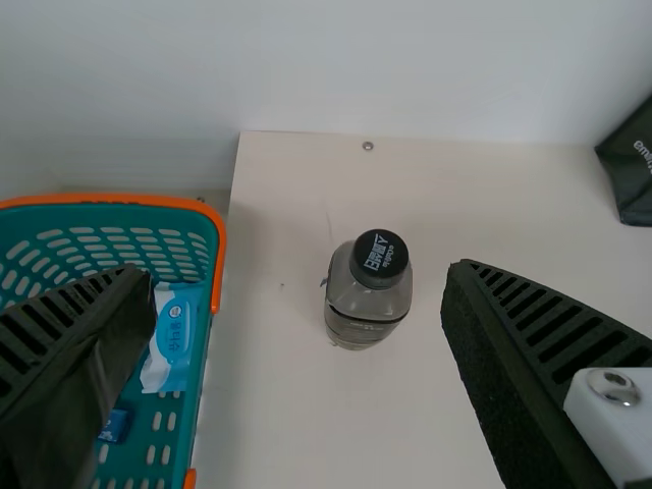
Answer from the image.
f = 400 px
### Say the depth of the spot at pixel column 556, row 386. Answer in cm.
About 7.0 centimeters.

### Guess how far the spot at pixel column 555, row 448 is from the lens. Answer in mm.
About 61 millimeters.

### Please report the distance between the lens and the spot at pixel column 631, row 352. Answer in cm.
About 7.2 centimeters.

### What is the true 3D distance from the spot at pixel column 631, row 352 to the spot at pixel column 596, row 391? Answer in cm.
About 1.7 centimeters.

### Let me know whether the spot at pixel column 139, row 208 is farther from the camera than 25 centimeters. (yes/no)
Yes.

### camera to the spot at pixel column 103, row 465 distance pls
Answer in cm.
About 46.5 centimeters.

